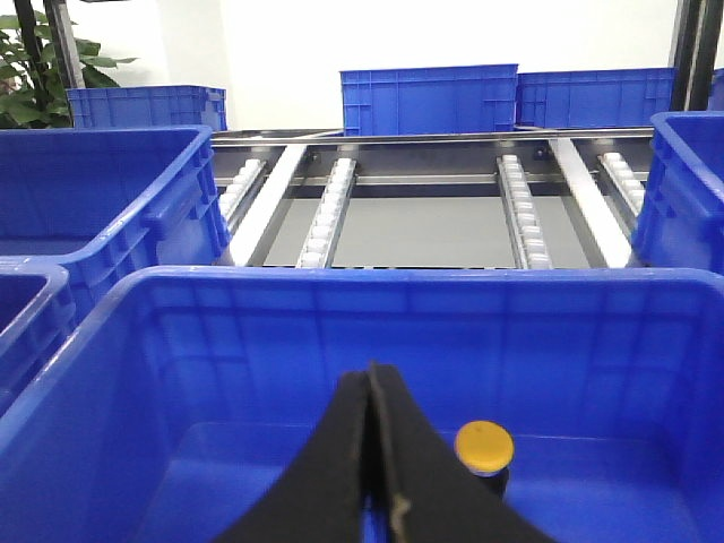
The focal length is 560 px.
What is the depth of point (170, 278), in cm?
42.1
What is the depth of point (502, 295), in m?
0.40
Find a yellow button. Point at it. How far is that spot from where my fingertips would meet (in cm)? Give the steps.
Where the fingertips would meet: pixel (372, 411), depth ≈ 11.7 cm
Yellow button: pixel (483, 444), depth ≈ 37.3 cm
Forward = object depth - fingertip depth = 37.3 - 11.7 = 25.6 cm
Right of the fingertips ≈ 8.0 cm
Down from the fingertips ≈ 9.1 cm
Total distance = sqrt(forward^2 + right^2 + down^2) = sqrt(25.6^2 + 8.0^2 + 9.1^2) = 28.3 cm
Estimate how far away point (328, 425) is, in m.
0.09
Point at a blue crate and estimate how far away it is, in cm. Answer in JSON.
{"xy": [182, 104], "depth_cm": 183.1}
